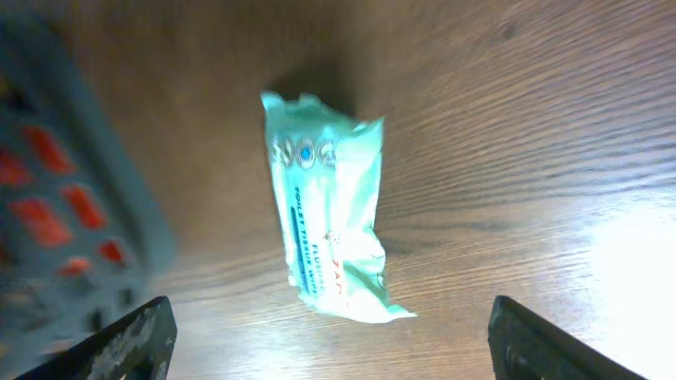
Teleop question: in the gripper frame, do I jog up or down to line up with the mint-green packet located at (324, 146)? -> Up.
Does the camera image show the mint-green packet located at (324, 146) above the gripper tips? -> Yes.
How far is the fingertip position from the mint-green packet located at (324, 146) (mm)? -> Around 74 mm.
